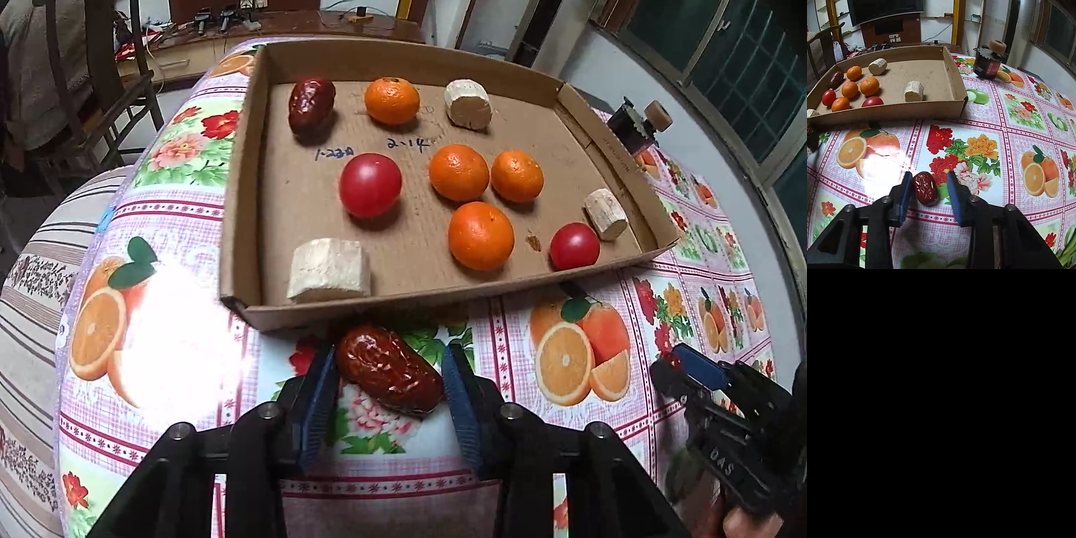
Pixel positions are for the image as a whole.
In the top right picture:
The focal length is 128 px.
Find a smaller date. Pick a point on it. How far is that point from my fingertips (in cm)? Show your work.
Where the fingertips would meet: at (930, 177), depth ≈ 12.9 cm
Smaller date: at (926, 191), depth ≈ 10.5 cm
Ahead = object depth - fingertip depth = 10.5 - 12.9 = -2.4 cm
Right of the fingertips ≈ -0.4 cm
Down from the fingertips ≈ 0.7 cm
Straight-line distance = sqrt(ahead^2 + right^2 + down^2) = sqrt((-2.4)^2 + (-0.4)^2 + 0.7^2) = 2.5 cm
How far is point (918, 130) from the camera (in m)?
0.160
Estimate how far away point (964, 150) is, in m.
0.144
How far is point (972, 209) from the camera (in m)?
0.067
